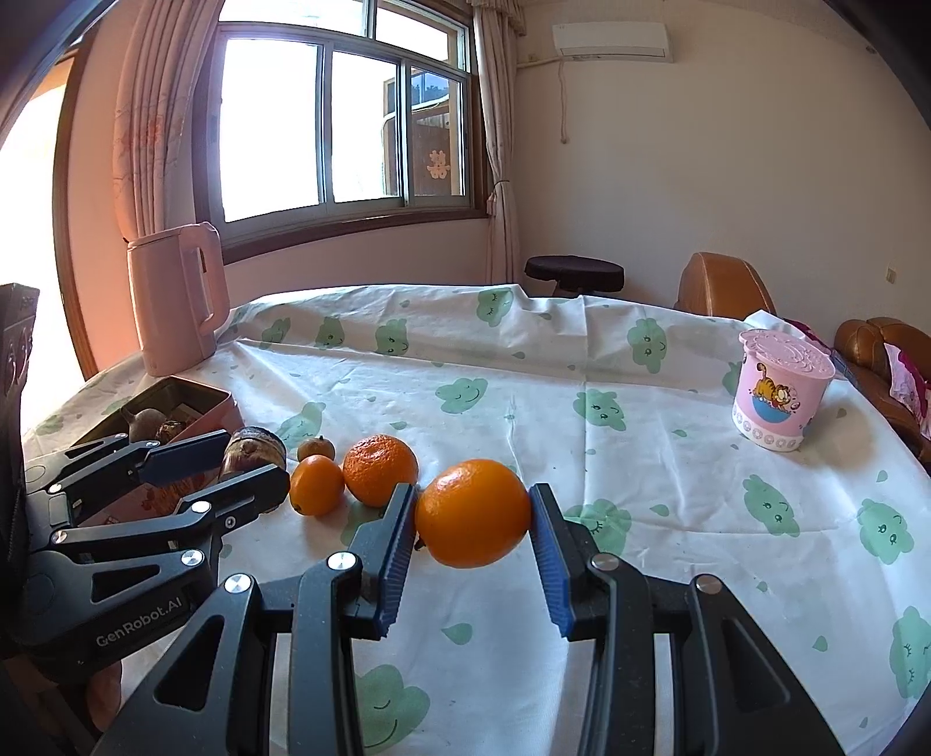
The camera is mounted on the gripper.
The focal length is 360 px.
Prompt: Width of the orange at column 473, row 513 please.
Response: 3.6 centimetres

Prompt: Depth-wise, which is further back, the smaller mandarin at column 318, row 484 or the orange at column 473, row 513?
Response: The smaller mandarin

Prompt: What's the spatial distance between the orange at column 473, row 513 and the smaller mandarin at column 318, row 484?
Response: 12.7 centimetres

